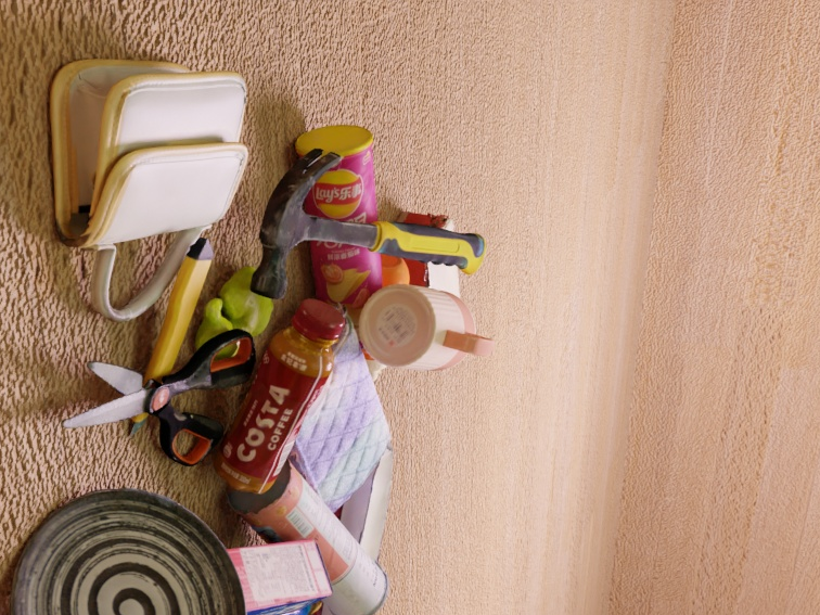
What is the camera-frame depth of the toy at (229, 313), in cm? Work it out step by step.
Edge pixels: (253, 267), (196, 348)
True size parallel to the image plane ≈ 8.5 cm
Apparent size = sqrt((253 - 196)^2 + (348 - 267)^2) = 99 px
Focal length ≈ 1000 px
Depth = focal length * true size / apparent size = 1000 * 8.5 / 99 = 85.9 cm
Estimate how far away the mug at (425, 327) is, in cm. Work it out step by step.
Edge pixels: (357, 326), (492, 341)
True size parallel to the image plane ≈ 13.0 cm
Apparent size = sqrt((492 - 357)^2 + (341 - 326)^2) = 136 px
Depth = focal length * true size / apparent size = 1000 * 13.0 / 136 = 95.6 cm
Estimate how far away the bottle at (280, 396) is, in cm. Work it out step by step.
Edge pixels: (326, 302), (233, 489)
True size parallel to the image plane ≈ 17.7 cm
Apparent size = sqrt((326 - 233)^2 + (489 - 302)^2) = 209 px
Depth = focal length * true size / apparent size = 1000 * 17.7 / 209 = 84.7 cm
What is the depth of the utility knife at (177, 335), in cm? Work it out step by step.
Edge pixels: (204, 237), (139, 429)
True size parallel to the image plane ≈ 15.4 cm
Apparent size = sqrt((204 - 139)^2 + (429 - 237)^2) = 203 px
Depth = focal length * true size / apparent size = 1000 * 15.4 / 203 = 75.9 cm
